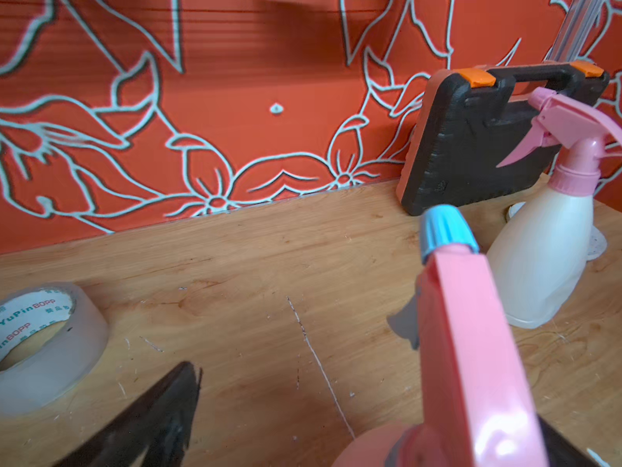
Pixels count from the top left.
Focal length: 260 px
Can you tell which is nearer the fingertips, the pink nozzle at (x=572, y=121) or the black case at (x=479, y=162)?
Answer: the pink nozzle
